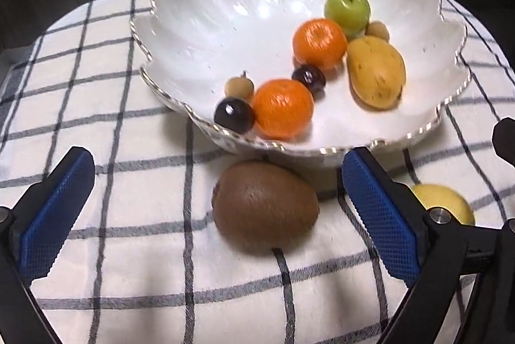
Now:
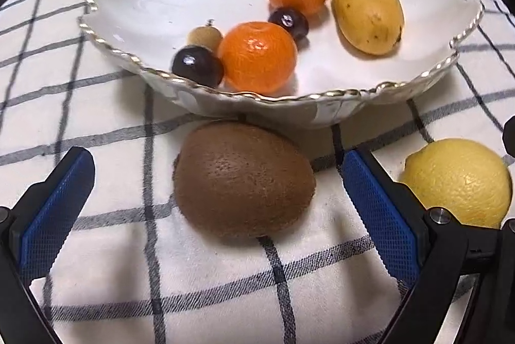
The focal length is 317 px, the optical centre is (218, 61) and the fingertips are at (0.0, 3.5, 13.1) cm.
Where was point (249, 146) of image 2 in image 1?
[272, 181]
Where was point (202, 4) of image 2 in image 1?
[236, 50]
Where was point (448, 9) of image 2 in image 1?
[444, 72]
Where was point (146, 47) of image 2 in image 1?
[191, 91]
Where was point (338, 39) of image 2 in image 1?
[350, 92]
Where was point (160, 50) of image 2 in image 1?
[202, 95]
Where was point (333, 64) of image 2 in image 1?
[344, 115]
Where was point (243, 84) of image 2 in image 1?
[270, 130]
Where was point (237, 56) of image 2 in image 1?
[267, 109]
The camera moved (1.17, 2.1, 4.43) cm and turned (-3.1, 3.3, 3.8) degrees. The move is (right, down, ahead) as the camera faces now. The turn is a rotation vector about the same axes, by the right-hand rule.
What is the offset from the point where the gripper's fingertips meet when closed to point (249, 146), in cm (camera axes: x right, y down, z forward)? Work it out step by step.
Match in image 1: (272, 181)
Lens distortion: too large to triangulate
Depth by eye ≈ 12.4 cm
Right of the camera = (x − centre x) × depth / focal length = (249 − 218) × 12.4 / 317 = 1.2 cm
Down from the camera = (y − centre y) × depth / focal length = (146 − 61) × 12.4 / 317 = 3.3 cm
Offset = (right, down, depth) − fingertips = (1.2, 3.3, 12.4) − (0.0, 3.5, 13.1) = (1.2, -0.2, -0.7) cm
Between the fingers? yes
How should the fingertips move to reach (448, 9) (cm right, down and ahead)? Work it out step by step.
Match in image 1: (444, 72)
Lens distortion: too large to triangulate
Depth by eye ≈ 17.3 cm
Right of the camera ≈ 15.7 cm
Down from the camera ≈ -3.6 cm
Offset = (right, down, depth) − fingertips = (15.7, -3.6, 17.3) − (0.0, 3.5, 13.1) = (15.7, -7.1, 4.2) cm
Between the fingers? no
